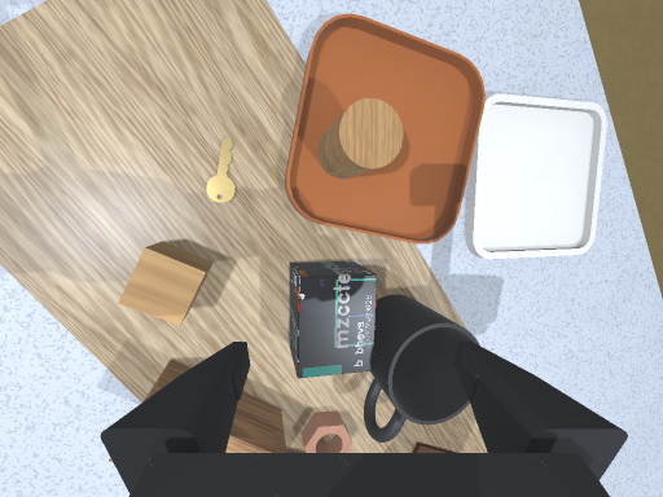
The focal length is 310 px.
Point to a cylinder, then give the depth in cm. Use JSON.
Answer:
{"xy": [361, 139], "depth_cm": 19.4}

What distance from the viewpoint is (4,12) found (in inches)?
7.98

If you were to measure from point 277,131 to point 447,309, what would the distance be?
22.8 cm

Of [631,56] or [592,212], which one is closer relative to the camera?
[592,212]

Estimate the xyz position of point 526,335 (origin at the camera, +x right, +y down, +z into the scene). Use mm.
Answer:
(210, 94, 336)

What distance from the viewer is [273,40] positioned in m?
0.242

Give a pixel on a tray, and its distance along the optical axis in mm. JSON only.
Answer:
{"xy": [426, 111], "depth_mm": 275}

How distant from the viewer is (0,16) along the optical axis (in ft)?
0.664

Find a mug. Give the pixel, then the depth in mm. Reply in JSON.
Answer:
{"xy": [416, 368], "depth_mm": 293}

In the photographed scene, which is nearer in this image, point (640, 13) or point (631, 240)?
point (631, 240)

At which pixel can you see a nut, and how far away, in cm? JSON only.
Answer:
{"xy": [325, 426], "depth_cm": 27.0}

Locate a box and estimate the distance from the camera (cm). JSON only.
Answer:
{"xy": [332, 317], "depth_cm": 21.9}

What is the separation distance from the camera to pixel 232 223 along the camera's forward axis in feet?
0.824

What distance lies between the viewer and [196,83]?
233 mm

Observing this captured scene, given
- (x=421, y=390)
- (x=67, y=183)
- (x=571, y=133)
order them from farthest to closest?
1. (x=571, y=133)
2. (x=421, y=390)
3. (x=67, y=183)

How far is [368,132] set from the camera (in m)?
0.194

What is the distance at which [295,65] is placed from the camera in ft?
0.812

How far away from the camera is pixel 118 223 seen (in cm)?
23.2

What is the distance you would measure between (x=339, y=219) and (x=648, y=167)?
2043 millimetres

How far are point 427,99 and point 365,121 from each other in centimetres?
11.5

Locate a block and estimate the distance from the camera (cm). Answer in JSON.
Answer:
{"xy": [166, 282], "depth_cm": 20.8}

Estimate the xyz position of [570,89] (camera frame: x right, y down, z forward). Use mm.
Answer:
(237, -158, 311)

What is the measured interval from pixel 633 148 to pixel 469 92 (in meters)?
1.840
